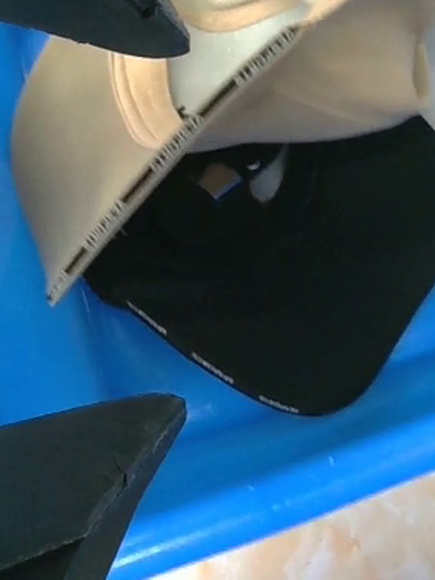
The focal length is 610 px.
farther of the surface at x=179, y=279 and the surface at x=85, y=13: The surface at x=179, y=279.
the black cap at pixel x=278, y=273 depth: 29.2 cm.
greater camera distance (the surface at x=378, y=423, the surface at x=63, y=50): The surface at x=63, y=50.
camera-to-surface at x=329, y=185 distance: 31.2 cm.
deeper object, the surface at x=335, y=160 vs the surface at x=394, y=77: The surface at x=335, y=160.
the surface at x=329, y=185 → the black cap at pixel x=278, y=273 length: 5.9 cm.
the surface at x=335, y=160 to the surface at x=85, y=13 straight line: 21.7 cm.
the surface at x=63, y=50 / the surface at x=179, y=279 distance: 13.5 cm.
